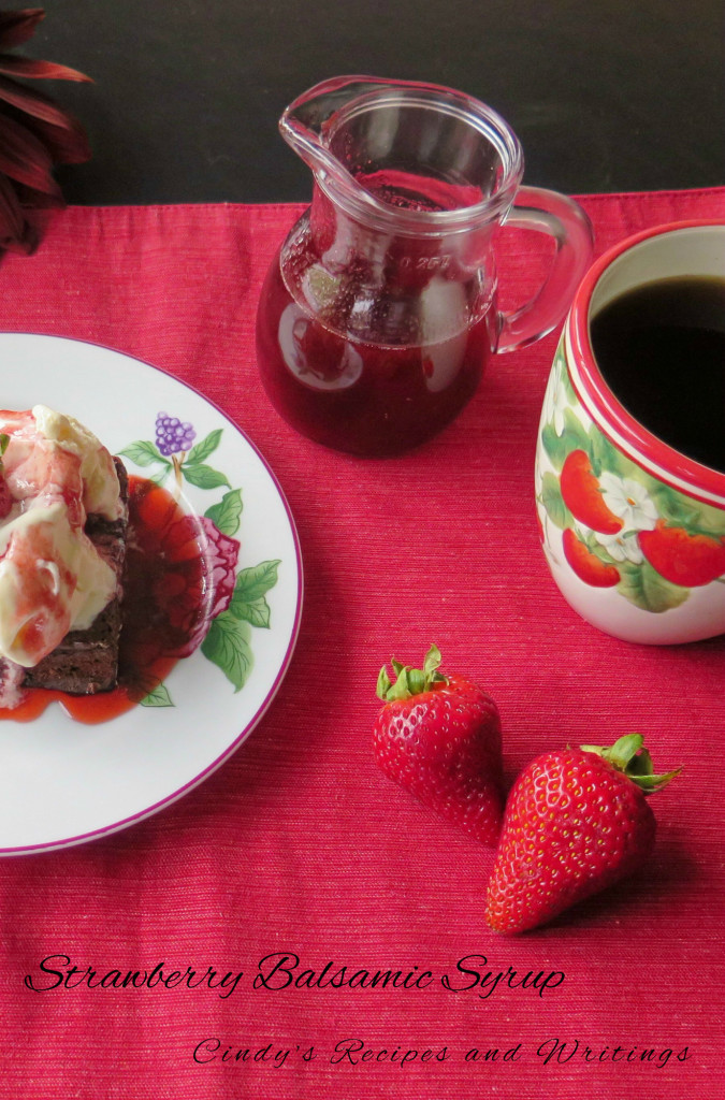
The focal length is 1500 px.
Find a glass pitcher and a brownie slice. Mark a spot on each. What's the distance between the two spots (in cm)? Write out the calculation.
Glass pitcher: pixel (402, 264), depth ~ 39.5 cm
Brownie slice: pixel (103, 634), depth ~ 39.2 cm
Gap across the image ~ 12.5 cm
Depth gap = 39.5 - 39.2 = 0.3 cm
Total distance = sqrt(gap across the image**2 + depth gap**2) = sqrt(12.5**2 + 0.3**2) = 12.5 cm
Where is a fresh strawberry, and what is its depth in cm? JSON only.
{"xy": [441, 744], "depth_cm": 37.4}
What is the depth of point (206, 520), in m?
0.420
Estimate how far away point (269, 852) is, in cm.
38.2
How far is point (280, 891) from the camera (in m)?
0.378
